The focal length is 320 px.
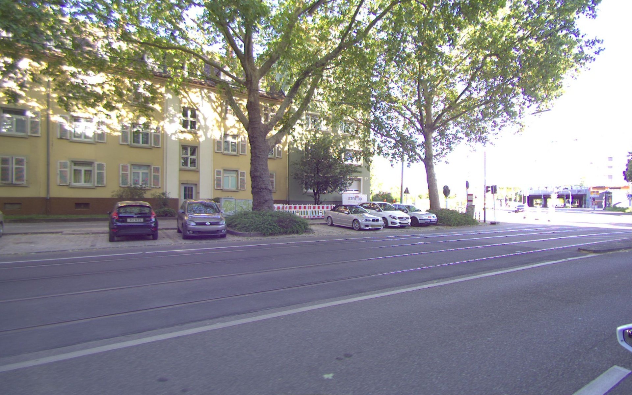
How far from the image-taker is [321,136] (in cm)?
3197

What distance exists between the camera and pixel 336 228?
18.3 m

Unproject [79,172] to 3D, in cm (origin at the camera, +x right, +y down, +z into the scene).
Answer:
(-1625, -176, 2205)

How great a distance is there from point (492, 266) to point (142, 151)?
24.2m

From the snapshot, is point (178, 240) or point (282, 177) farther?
point (282, 177)

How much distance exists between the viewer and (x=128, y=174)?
77.2 feet

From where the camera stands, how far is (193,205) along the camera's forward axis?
14909 mm

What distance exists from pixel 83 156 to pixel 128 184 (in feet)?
10.4

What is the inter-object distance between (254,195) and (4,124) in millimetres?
17201

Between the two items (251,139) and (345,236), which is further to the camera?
(251,139)

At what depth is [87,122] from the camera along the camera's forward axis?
73.0 ft

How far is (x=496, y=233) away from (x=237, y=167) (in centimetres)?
2030

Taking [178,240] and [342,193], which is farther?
[342,193]

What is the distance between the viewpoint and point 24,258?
805cm

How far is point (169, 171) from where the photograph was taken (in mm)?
24774

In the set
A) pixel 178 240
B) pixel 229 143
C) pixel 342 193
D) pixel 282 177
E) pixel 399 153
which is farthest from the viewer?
pixel 342 193

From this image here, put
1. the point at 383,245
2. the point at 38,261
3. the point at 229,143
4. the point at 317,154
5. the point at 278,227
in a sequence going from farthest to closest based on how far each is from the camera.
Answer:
the point at 229,143
the point at 317,154
the point at 278,227
the point at 383,245
the point at 38,261

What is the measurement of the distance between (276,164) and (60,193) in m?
15.9

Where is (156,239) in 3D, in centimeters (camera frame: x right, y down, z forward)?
(-635, 150, 1273)

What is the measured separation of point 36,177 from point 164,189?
747 cm

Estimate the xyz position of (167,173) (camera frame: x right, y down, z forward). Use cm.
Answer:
(-1152, -195, 2468)

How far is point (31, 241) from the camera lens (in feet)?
39.5

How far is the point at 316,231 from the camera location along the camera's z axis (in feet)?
54.5
